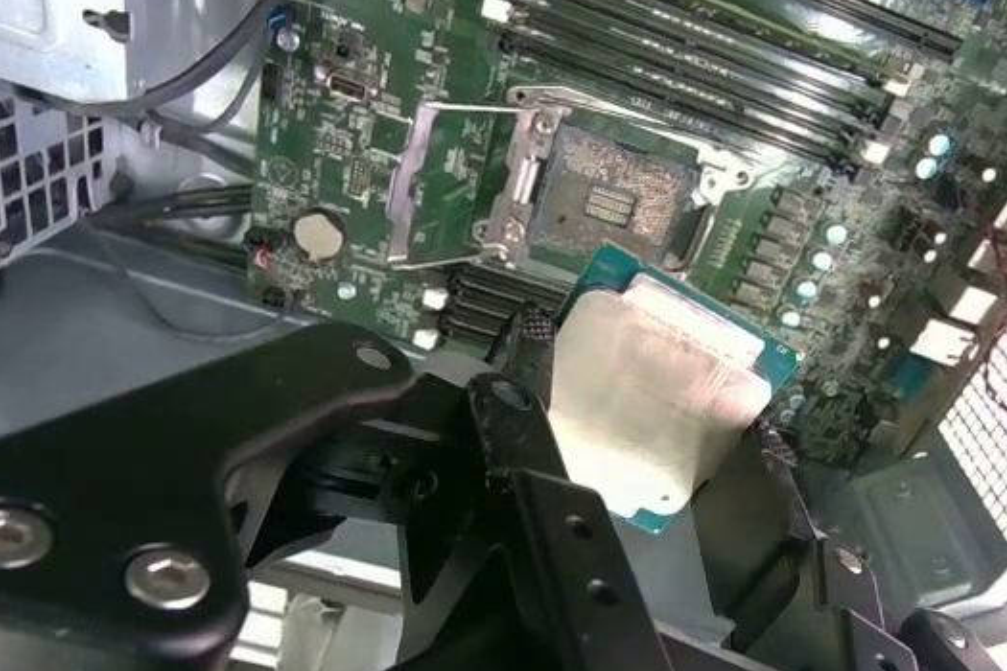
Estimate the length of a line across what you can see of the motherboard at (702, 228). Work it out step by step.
Real size ≈ 30.4 cm
Endpoints: (254, 228), (981, 228)
Apparent size = 981 - 254 = 727 px
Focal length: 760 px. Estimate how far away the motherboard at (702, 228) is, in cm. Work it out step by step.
Distance = focal length × real size / apparent size = 760 × 30.4 / 727 = 31.8 cm
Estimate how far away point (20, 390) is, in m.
0.25
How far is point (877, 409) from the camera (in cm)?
35.7
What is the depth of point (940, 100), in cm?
28.8
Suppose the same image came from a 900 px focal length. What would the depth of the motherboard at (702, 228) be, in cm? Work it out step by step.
Distance = focal length × real size / apparent size = 900 × 30.4 / 727 = 37.6 cm
